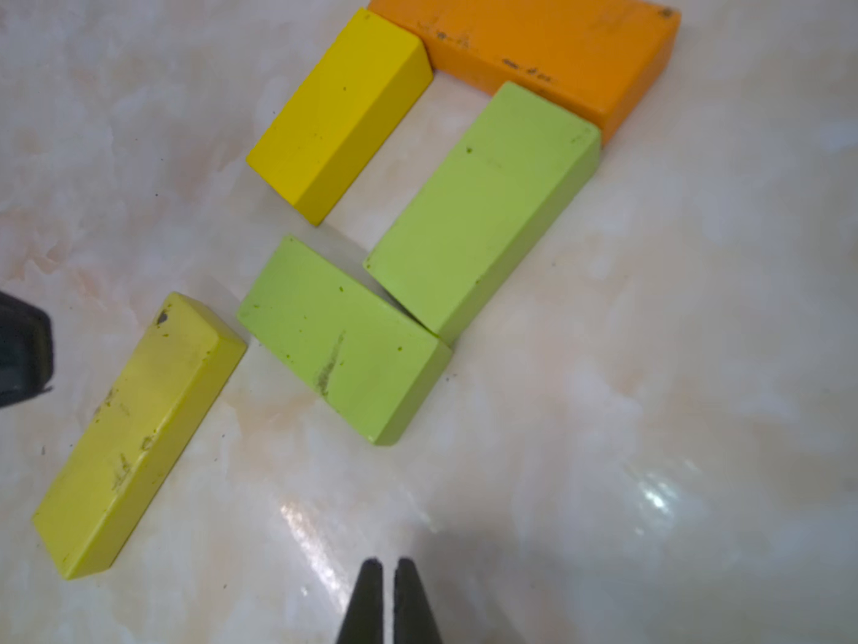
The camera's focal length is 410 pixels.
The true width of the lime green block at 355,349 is 0.03 m.
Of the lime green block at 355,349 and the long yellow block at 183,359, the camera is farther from the long yellow block.
